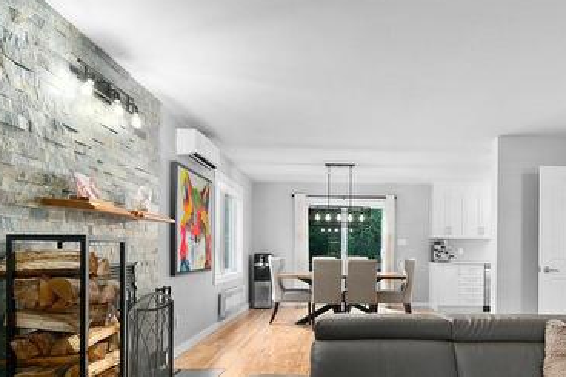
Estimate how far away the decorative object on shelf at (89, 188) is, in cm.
258.0
